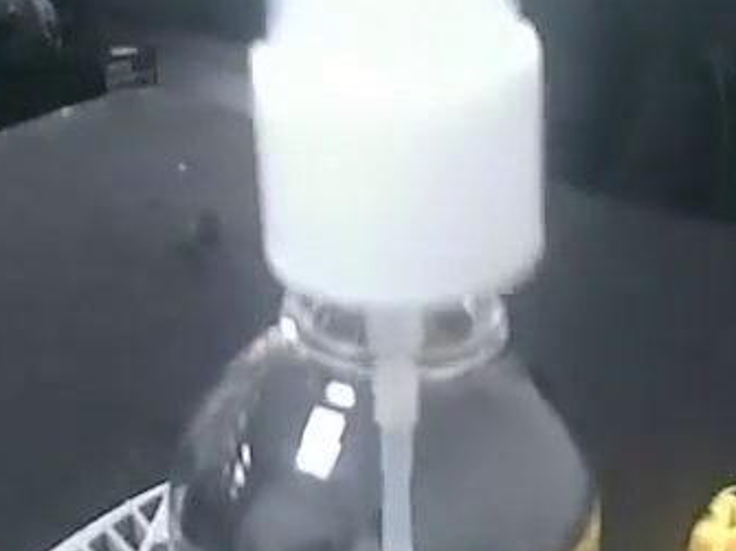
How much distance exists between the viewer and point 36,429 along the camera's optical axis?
0.249 metres

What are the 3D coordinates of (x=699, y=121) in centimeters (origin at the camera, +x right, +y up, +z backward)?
(14.9, 6.9, -46.8)

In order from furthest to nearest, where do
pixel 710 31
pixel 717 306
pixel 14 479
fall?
pixel 710 31, pixel 717 306, pixel 14 479

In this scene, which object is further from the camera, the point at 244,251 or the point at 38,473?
the point at 244,251

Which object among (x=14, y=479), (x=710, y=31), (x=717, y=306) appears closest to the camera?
(x=14, y=479)

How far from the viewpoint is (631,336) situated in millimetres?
308

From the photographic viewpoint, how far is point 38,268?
1.068 feet

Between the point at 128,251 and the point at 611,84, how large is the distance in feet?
0.819

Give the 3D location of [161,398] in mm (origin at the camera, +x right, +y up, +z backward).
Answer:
(-55, -33, -264)

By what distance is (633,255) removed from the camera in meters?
0.360

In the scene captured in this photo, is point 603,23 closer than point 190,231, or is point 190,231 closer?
point 190,231

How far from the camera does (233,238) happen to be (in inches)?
14.03

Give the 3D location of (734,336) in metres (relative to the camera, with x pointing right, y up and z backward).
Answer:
(0.111, -0.019, -0.312)

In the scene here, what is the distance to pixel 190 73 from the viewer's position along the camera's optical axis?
6.300ft

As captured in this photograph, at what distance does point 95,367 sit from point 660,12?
0.305 metres

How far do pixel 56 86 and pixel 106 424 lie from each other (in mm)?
1515

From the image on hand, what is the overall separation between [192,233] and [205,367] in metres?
0.090

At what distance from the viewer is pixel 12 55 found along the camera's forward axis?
62.07 inches

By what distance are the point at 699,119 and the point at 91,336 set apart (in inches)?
12.00

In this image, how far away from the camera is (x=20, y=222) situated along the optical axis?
1.160 feet

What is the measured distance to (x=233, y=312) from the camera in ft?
1.010

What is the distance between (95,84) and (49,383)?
1.583 meters

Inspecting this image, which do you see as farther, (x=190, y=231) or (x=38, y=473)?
(x=190, y=231)
